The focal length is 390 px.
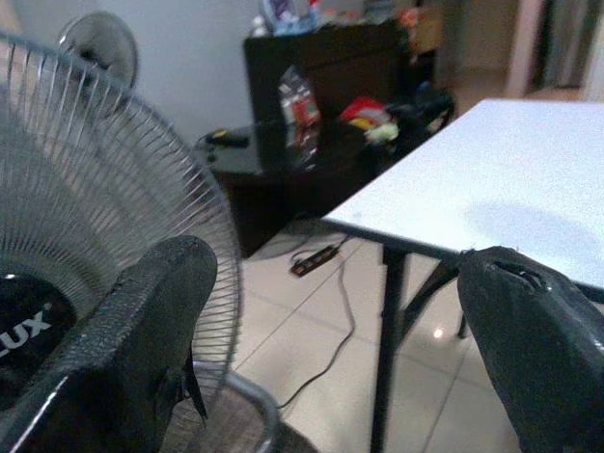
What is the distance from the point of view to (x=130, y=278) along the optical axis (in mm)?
73

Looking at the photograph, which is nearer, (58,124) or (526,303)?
(526,303)

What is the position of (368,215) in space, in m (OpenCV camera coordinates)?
(0.079, -0.013, 0.469)

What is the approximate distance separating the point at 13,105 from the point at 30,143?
0.069 ft

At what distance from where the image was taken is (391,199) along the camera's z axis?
500mm

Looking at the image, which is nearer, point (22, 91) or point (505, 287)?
point (505, 287)

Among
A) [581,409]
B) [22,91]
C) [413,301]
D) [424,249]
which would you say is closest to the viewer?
[581,409]

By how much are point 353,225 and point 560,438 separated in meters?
0.392

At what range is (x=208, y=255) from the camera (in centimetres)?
9.8

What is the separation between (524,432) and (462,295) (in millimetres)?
32

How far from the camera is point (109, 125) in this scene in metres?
0.248

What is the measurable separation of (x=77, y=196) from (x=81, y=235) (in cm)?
2.6

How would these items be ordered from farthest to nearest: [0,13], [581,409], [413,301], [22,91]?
[0,13] > [413,301] > [22,91] > [581,409]

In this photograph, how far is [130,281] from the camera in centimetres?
7.1

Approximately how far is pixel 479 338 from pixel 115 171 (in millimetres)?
243

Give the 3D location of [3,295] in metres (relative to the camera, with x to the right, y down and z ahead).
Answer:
(-0.159, 0.037, 0.208)

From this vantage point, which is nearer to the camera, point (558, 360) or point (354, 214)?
point (558, 360)

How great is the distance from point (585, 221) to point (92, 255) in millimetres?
454

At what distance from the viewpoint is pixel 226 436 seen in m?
0.495

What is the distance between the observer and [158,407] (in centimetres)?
6.9

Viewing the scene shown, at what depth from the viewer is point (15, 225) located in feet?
0.742

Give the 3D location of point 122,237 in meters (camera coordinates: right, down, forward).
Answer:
(-0.123, 0.008, 0.268)

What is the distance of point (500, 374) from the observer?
0.080m
